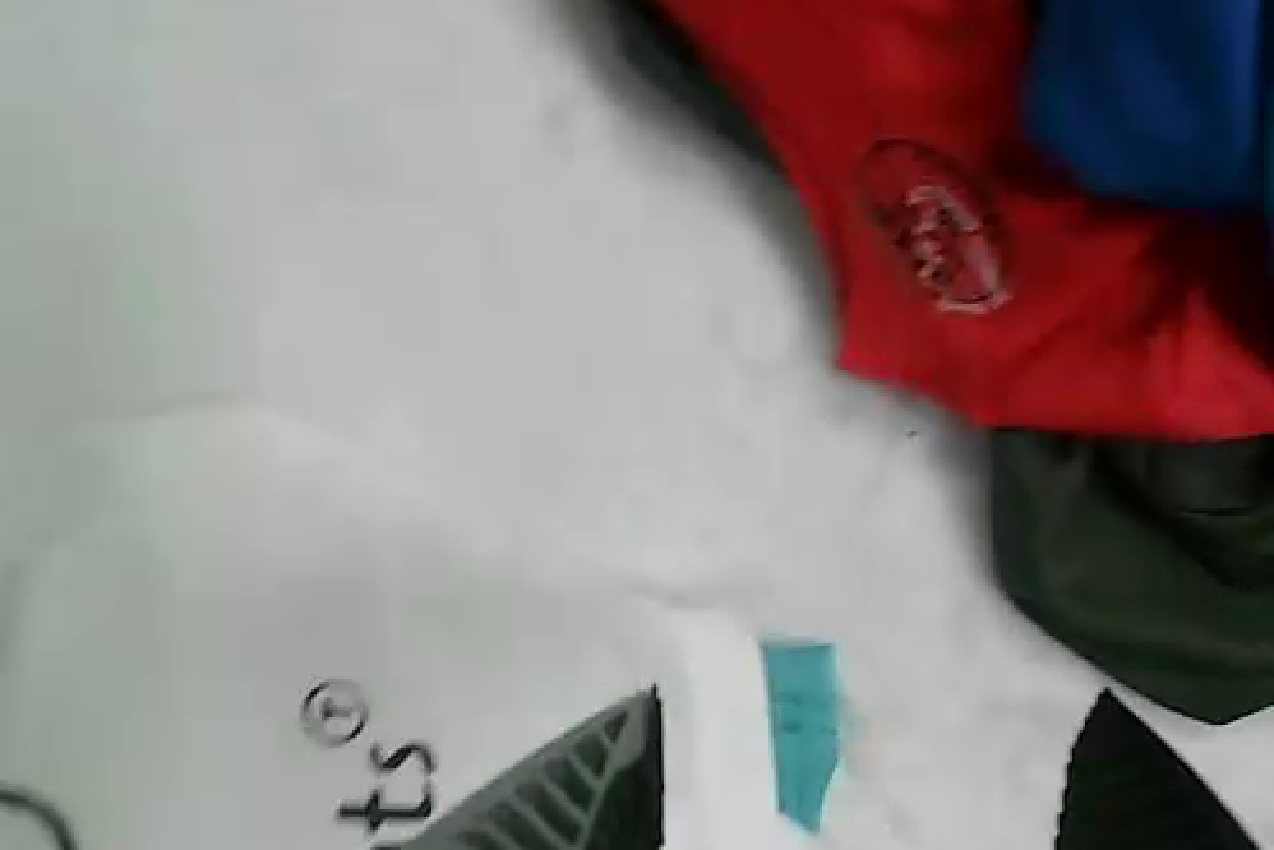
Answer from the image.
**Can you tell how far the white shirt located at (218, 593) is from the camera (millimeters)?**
272 mm

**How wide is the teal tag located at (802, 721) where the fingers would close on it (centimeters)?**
1.5 cm

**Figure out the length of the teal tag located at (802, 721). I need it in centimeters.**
4.0 cm

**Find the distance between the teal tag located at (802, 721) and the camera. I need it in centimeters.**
23.8 cm

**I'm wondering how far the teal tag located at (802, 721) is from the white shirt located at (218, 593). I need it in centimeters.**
14.2 cm

